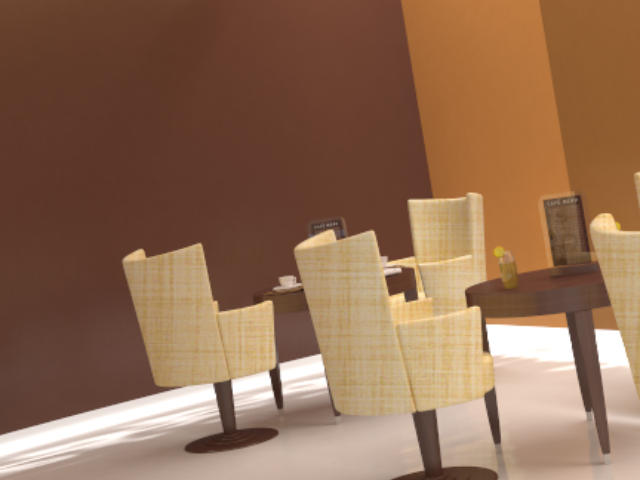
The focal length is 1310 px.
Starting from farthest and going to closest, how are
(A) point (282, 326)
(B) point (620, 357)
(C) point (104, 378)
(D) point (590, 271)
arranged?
1. (A) point (282, 326)
2. (C) point (104, 378)
3. (B) point (620, 357)
4. (D) point (590, 271)

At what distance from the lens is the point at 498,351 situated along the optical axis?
26.8ft

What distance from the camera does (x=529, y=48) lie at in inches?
309

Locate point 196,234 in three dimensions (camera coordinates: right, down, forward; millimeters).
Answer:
(-774, -35, 8222)

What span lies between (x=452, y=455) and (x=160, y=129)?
3.39 m

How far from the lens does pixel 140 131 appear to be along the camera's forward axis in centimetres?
804

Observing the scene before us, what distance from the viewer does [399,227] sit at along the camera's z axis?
895cm

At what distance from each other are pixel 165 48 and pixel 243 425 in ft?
8.27

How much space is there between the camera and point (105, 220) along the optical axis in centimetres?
789

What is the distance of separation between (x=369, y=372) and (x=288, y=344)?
12.4ft

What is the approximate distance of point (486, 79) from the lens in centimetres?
829

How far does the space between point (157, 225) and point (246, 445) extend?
2058 millimetres

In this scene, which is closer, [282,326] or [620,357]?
[620,357]

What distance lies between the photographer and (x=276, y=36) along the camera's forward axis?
8563 mm

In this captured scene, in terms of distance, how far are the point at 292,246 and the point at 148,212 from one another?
103 cm

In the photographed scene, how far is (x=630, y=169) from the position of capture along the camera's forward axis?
23.7ft

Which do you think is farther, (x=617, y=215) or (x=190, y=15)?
(x=190, y=15)

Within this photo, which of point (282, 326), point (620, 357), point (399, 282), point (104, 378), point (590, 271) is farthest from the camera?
point (282, 326)

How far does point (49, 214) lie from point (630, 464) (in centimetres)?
399

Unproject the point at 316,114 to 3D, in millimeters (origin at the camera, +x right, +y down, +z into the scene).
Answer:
(-25, -832, 8687)

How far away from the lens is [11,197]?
7532 millimetres

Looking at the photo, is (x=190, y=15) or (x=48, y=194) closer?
(x=48, y=194)

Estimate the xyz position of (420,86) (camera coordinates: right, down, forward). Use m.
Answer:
(0.69, -1.06, 9.00)
